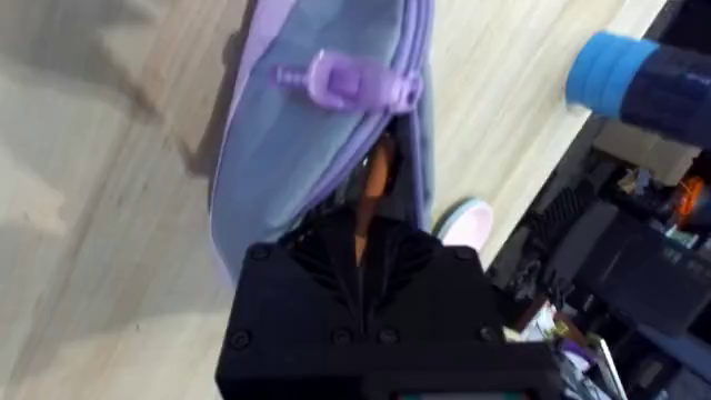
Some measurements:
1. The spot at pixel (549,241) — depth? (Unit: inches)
approx. 80.7 in
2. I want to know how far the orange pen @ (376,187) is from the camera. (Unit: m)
approx. 0.190 m
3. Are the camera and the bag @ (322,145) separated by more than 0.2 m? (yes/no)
no
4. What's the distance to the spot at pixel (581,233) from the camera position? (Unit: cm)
approx. 203.2 cm
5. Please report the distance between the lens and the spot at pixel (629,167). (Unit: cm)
approx. 293.5 cm
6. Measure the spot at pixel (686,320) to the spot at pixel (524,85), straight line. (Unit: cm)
approx. 224.1 cm
